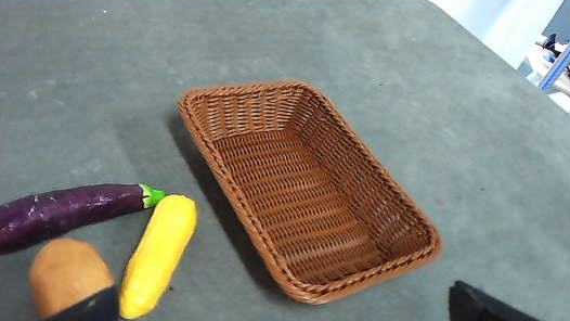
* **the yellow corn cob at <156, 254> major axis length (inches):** 5
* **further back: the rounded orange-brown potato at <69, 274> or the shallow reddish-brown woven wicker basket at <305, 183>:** shallow reddish-brown woven wicker basket
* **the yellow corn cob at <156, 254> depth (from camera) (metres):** 0.43
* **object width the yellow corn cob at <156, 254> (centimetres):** 4
